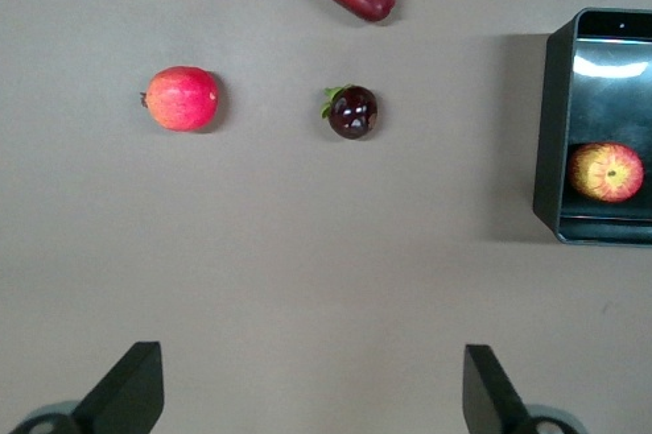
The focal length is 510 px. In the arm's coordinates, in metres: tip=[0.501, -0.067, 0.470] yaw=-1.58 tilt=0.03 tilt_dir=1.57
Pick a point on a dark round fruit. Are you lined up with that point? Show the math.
Dark round fruit: at (354, 108)
Spot straight below the gripper: (349, 193)
Error right in the image ≈ 0.008 m
Error up in the image ≈ 0.102 m
Image right, in the arm's axes = (cos(yaw), sin(yaw)) = (cos(-1.58), sin(-1.58)) = (-0.009, -1.000)
Image up, in the arm's axes = (-sin(yaw), cos(yaw)) = (1.000, -0.009)
Move = error right × image right + error up × image up = 0.008 × (-0.009, -1.000) + 0.102 × (1.000, -0.009) = (0.102, -0.009) m
Target = tip + move = (0.501, -0.067) + (0.102, -0.009) = (0.603, -0.076) m
Length of the move = √(0.102² + (-0.009)²) = 0.102 m
Lined up (within 0.02 m)? 0.102 ≥ 0.02, so no
